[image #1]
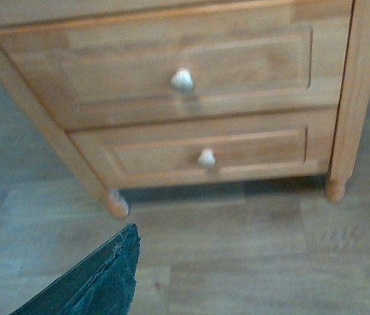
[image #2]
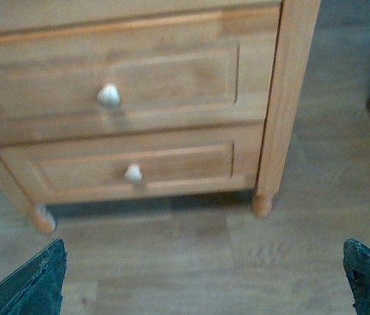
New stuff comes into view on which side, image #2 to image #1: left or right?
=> Left.
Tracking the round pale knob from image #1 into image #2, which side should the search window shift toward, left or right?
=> Left.
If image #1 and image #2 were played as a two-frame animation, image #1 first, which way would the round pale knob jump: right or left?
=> Left.
